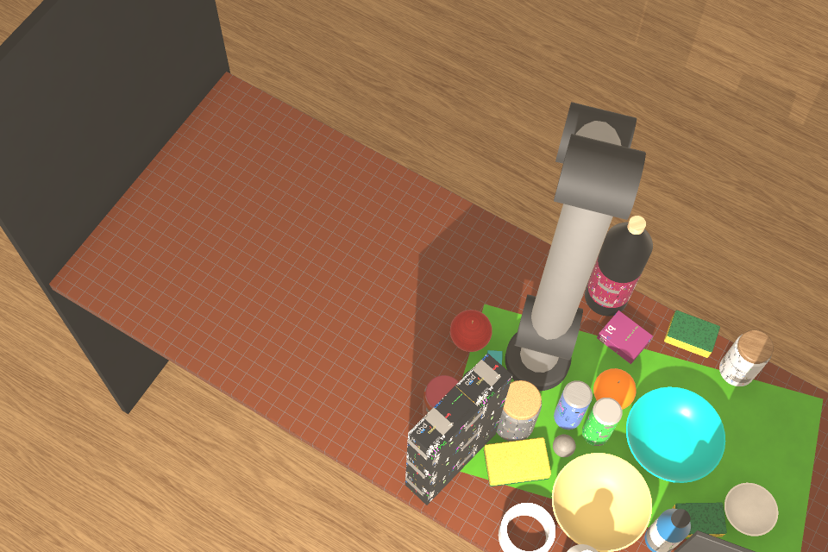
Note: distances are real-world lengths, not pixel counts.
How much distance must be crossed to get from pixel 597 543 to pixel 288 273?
0.800 metres

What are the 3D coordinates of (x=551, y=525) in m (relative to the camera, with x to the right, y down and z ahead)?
(0.247, 0.448, 2.005)

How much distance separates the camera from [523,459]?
2075mm

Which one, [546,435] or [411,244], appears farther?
[411,244]

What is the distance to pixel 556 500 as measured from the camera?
203.5 centimetres

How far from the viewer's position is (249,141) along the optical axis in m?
2.396

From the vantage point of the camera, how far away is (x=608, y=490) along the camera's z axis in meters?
2.079

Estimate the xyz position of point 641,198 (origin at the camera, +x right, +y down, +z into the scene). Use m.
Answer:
(0.665, -0.226, 3.270)

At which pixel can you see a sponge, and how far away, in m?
(705,517), 2.033 m

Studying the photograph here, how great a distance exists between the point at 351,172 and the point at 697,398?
0.846 m

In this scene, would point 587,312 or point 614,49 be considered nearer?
point 587,312

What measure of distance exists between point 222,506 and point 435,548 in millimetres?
555

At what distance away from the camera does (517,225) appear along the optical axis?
3.222 m

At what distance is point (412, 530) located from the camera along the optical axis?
2.836 m

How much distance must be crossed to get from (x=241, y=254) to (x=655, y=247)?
139.2 centimetres

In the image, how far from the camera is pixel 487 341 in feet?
7.080

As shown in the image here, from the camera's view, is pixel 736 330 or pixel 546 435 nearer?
pixel 546 435

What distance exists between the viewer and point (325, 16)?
3530 mm
